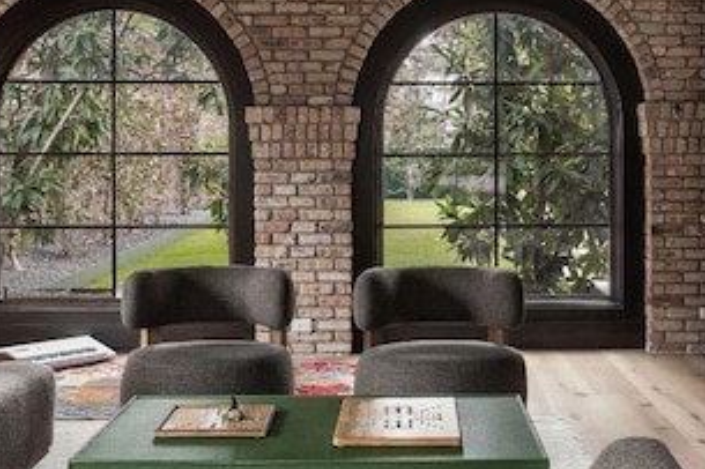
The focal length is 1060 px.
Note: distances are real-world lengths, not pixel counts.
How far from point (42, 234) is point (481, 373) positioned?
381 centimetres

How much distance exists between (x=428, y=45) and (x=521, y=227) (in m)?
1.51

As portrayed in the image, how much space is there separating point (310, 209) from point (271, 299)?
1.86 meters

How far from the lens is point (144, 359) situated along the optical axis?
4362 mm

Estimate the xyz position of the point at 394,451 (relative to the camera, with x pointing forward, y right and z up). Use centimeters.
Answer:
(298, 12, -59)

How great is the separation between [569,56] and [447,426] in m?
4.31

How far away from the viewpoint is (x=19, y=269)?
711 cm

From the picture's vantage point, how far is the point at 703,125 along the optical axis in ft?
21.5

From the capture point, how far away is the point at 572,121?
6.93m

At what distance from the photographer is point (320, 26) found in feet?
21.5

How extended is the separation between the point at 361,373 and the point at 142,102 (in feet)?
10.8

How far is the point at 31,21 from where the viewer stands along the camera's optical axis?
667 centimetres

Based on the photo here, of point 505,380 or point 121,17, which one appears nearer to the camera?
point 505,380

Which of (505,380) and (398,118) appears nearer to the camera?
(505,380)

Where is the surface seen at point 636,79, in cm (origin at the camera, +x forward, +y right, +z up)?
(660, 181, 99)

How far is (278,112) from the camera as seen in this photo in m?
6.58

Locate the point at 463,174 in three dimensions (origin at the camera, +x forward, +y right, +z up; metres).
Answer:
(6.98, 0.74, 0.40)

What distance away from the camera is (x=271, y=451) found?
2.98 m

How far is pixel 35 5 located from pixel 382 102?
2258 millimetres

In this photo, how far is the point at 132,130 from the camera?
6.93 m
